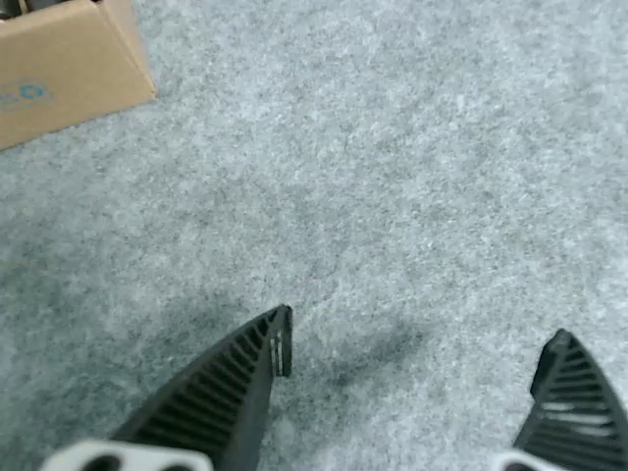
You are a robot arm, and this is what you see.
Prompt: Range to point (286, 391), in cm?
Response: 14.7 cm.

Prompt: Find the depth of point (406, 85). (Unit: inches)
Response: 7.1 in.

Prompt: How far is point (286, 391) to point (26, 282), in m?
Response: 0.102 m.

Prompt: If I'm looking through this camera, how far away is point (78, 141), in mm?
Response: 178 mm.

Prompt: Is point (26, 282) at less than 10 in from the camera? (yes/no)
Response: Yes.

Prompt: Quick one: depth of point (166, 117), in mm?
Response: 180 mm.

